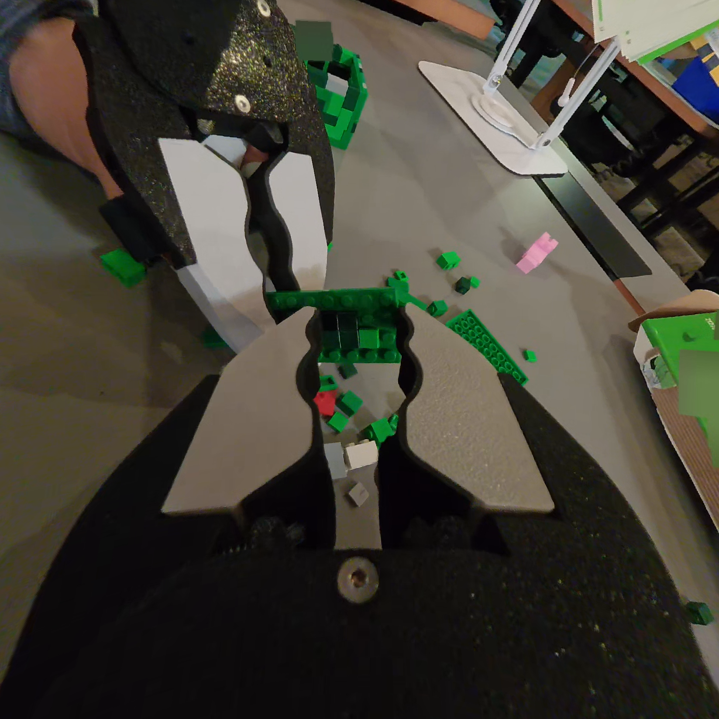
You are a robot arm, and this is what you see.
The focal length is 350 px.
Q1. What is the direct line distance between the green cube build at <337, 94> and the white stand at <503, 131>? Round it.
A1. 31 centimeters.

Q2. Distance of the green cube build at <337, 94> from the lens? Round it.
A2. 26 centimeters.

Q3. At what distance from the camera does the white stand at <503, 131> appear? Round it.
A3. 45 centimeters.

